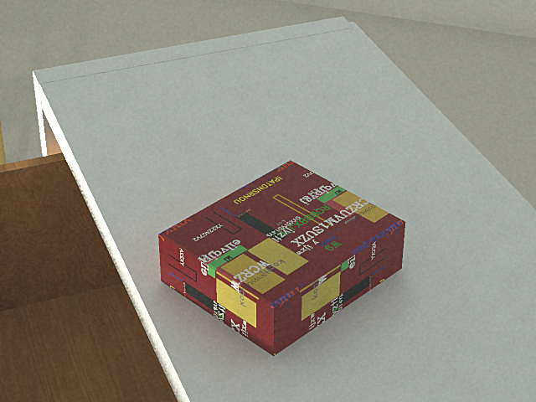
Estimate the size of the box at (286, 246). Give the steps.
True size: about 9.0 cm
Opposite edges: (199, 306), (359, 197)
Size in the image = sqrt((359 - 199)^2 + (306 - 197)^2) = 194 px
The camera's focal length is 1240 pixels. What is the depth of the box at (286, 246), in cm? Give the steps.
Depth = focal length * true size / size in the image = 1240 * 9.0 / 194 = 57.5 cm
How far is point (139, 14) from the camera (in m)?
4.182
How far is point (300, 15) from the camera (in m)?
4.180
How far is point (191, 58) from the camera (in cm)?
74.2
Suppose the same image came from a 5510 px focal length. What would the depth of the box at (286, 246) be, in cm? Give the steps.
Depth = focal length * true size / size in the image = 5510 * 9.0 / 194 = 255.6 cm
